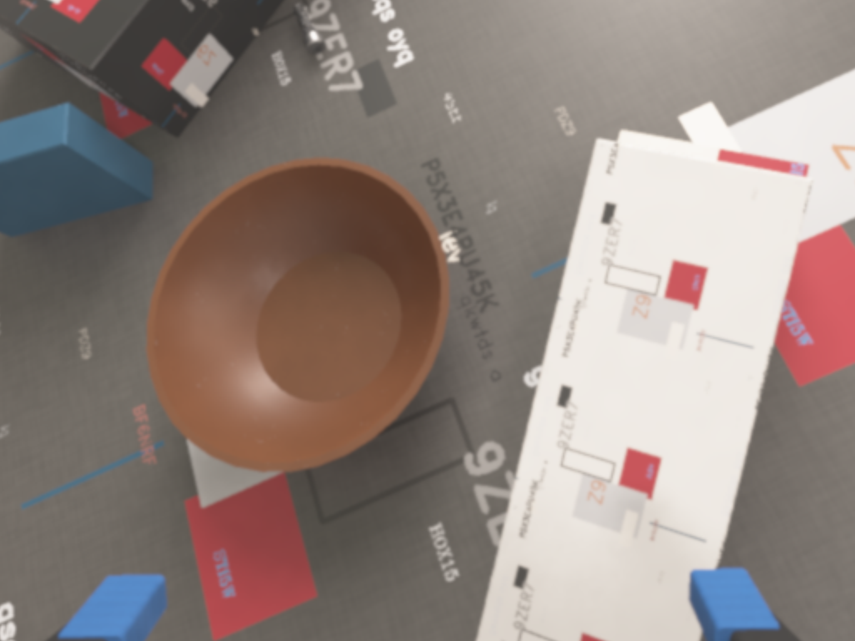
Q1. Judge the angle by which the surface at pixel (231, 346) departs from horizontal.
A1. ~41°

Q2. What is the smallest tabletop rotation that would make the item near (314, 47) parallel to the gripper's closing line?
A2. ~65°

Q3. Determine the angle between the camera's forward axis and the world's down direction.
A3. ~23°

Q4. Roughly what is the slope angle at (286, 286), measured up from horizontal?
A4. ~1°

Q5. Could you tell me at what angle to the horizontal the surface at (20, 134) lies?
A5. ~0°

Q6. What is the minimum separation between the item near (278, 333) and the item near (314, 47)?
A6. ~76 mm

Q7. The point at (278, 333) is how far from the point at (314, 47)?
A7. ~133 mm

